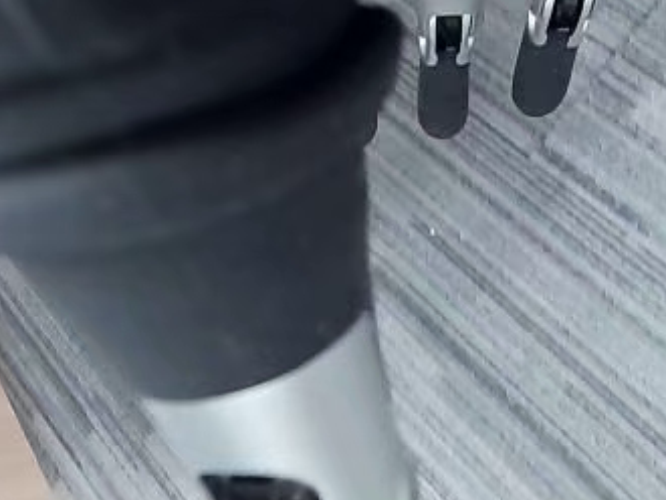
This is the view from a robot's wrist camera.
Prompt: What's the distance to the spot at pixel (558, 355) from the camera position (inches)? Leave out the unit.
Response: 21.6

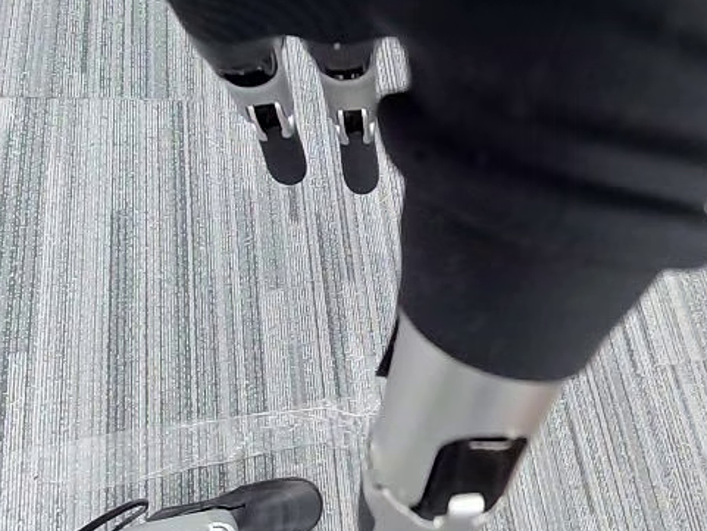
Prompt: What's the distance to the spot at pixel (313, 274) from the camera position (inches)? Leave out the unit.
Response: 24.8

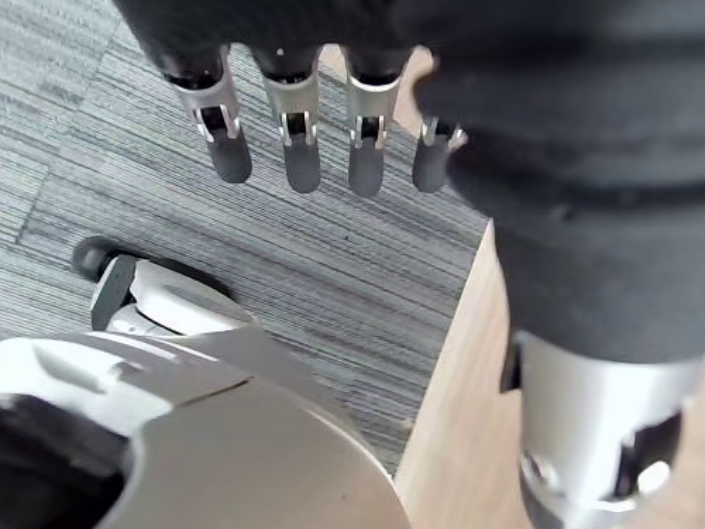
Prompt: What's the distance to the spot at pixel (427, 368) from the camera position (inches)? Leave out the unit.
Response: 25.5

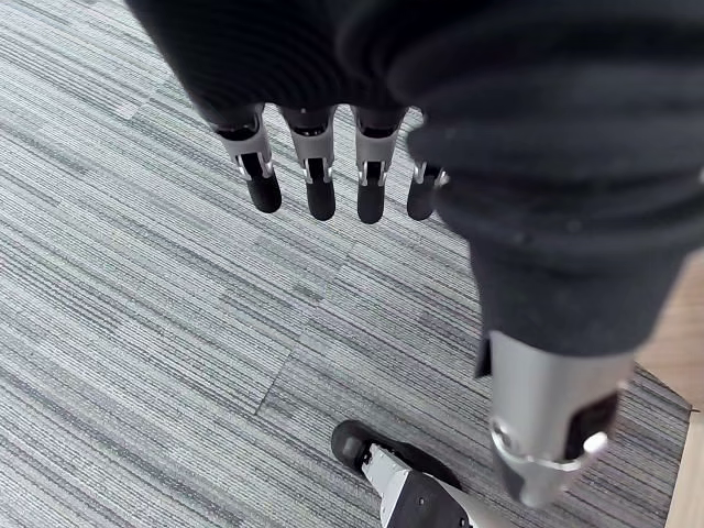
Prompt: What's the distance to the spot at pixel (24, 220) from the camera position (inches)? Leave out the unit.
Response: 20.8

